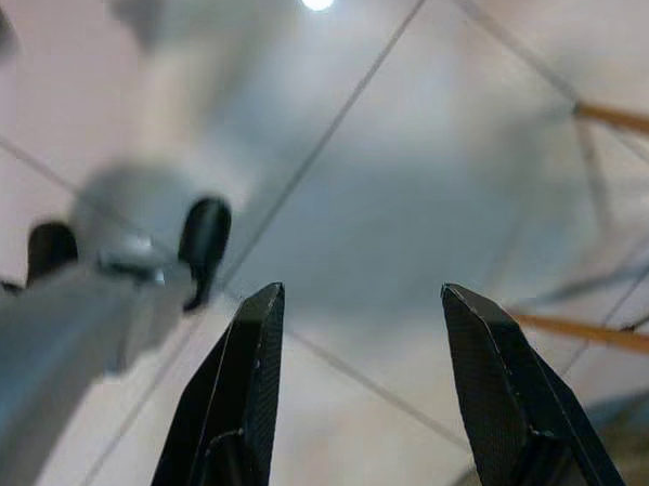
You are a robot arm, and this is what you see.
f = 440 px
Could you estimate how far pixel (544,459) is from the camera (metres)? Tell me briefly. Pixel (544,459) appears at a camera distance of 0.07 metres.
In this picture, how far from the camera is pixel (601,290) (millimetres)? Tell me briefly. From the lens, pixel (601,290) is about 769 millimetres away.
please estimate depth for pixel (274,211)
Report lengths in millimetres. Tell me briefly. The distance from the camera to pixel (274,211) is 665 millimetres.
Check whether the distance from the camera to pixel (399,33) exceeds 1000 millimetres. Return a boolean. false
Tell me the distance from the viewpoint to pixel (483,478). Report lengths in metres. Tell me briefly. In this image, the depth of pixel (483,478) is roughly 0.08 metres.
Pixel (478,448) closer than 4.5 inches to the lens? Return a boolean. true
